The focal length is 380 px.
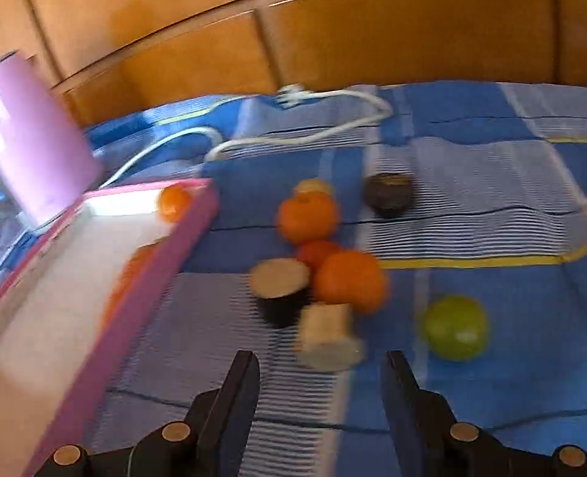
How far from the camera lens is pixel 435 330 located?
6.39 inches

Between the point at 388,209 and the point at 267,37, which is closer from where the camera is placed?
the point at 388,209

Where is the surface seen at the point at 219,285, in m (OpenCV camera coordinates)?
(-0.052, 0.032, 0.259)

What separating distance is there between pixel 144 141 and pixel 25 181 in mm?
207

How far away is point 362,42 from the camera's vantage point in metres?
0.43

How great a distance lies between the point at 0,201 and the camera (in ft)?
1.24

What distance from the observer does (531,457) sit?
0.208 ft

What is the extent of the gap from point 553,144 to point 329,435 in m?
0.32

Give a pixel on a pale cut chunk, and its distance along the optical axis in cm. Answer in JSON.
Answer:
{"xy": [327, 338], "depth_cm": 17.1}

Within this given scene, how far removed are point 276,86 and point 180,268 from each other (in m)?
0.33

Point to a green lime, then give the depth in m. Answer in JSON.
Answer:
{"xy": [456, 327], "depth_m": 0.158}

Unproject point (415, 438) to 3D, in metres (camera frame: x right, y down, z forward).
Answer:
(0.028, 0.046, 0.075)

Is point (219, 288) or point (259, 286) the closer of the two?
point (259, 286)

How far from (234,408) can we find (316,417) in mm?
91

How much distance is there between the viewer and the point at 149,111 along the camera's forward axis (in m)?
0.53

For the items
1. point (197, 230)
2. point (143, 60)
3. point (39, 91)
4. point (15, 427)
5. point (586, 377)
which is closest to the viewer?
point (586, 377)

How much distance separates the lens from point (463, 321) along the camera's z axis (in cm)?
15.8

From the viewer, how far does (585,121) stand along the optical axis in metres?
0.30

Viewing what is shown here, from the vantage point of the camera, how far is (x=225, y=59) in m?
0.48

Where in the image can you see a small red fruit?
(315,252)
